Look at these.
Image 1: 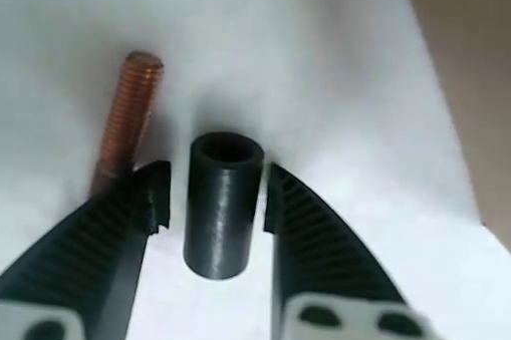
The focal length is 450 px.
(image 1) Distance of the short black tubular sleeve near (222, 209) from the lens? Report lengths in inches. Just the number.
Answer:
4.7
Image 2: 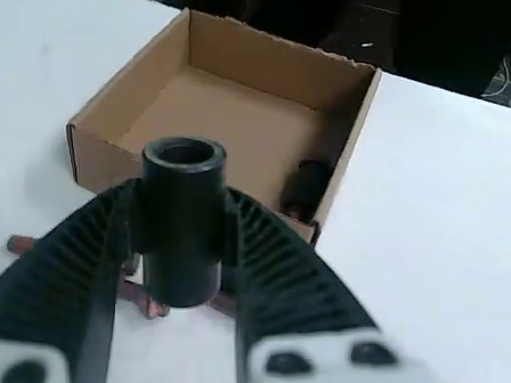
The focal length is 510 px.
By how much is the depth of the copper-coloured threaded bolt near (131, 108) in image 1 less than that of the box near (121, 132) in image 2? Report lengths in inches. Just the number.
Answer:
9.6
